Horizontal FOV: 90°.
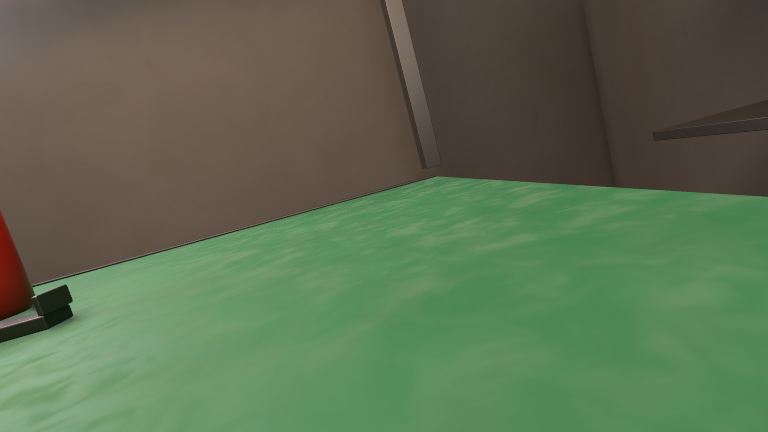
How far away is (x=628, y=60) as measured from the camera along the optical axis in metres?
1.569

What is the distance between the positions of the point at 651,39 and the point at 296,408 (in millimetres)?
1813

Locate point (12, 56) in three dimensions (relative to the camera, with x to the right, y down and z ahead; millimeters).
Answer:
(-1490, -640, 1545)

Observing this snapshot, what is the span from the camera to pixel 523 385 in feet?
0.354

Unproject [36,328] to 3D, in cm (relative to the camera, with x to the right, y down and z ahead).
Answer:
(-32.4, 10.5, 36.0)

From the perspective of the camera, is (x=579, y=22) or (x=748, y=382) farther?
(x=579, y=22)

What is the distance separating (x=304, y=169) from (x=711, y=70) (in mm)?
1508

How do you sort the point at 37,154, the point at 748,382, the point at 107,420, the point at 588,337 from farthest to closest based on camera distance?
the point at 37,154 → the point at 107,420 → the point at 588,337 → the point at 748,382

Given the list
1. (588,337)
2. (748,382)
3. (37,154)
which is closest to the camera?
(748,382)

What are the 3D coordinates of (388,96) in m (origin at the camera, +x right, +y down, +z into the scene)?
(0.020, -0.528, 1.701)

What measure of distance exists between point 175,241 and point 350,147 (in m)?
0.871

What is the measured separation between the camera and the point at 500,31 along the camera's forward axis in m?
1.714

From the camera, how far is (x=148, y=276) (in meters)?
0.544

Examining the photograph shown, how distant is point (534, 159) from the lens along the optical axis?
5.896 ft

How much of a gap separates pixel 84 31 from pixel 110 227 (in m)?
0.803

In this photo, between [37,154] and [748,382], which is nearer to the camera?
[748,382]

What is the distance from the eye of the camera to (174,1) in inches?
62.09

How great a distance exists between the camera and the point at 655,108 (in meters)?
1.503

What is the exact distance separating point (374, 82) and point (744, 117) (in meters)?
1.251

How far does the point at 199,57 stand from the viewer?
1611mm

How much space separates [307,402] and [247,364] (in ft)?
0.178

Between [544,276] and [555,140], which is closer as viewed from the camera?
[544,276]

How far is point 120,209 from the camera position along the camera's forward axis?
5.416 ft
